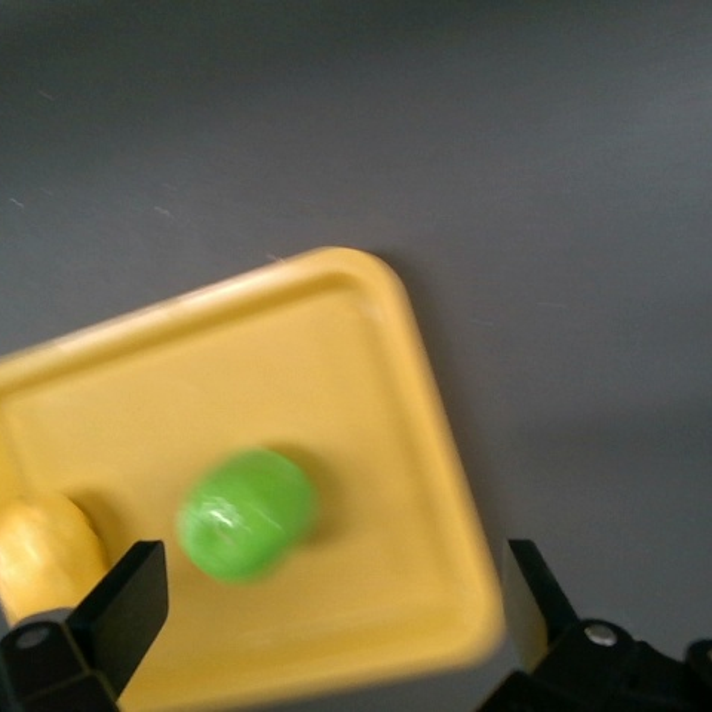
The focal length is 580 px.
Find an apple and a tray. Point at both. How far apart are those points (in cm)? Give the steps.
Apple: at (246, 515), depth: about 30.7 cm
Tray: at (387, 334), depth: about 32.9 cm
Offset in the image plane: about 12.4 cm
Depth offset = 32.9 - 30.7 = 2.2 cm
Distance = sqrt(offset in the image plane^2 + depth offset^2) = sqrt(12.4^2 + 2.2^2) = 12.6 cm
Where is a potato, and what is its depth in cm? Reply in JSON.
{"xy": [39, 558], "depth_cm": 34.9}
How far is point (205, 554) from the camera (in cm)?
30.8
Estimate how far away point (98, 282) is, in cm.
37.6
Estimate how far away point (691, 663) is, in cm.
9.6
